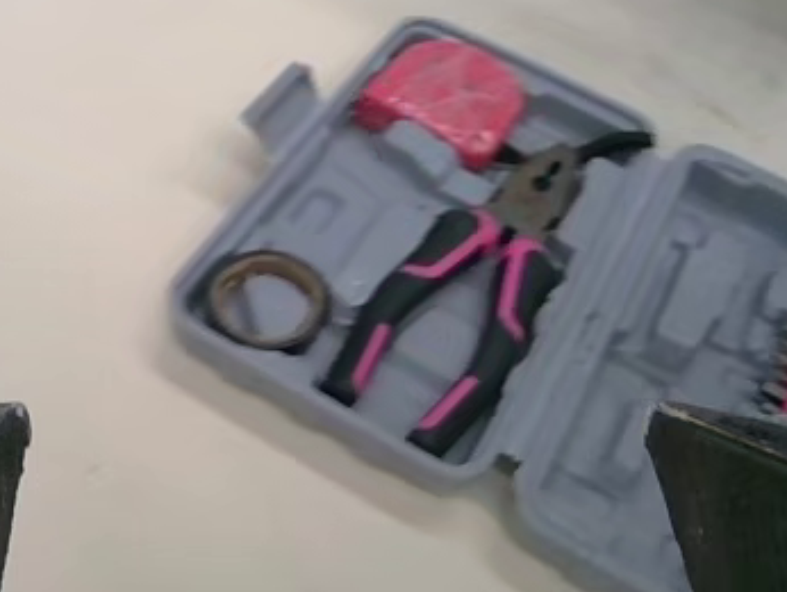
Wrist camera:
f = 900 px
Determine the distance from the dark tape roll at pixel column 237, row 269 to the pliers at pixel column 510, row 228. Answer: About 10.5 cm
7.6 cm wide hole, the dark tape roll at pixel column 237, row 269 pass or not
Reply YES or NO. Answer: YES
Estimate how far from the lens the dark tape roll at pixel column 237, row 269 is. Answer: About 31.2 cm
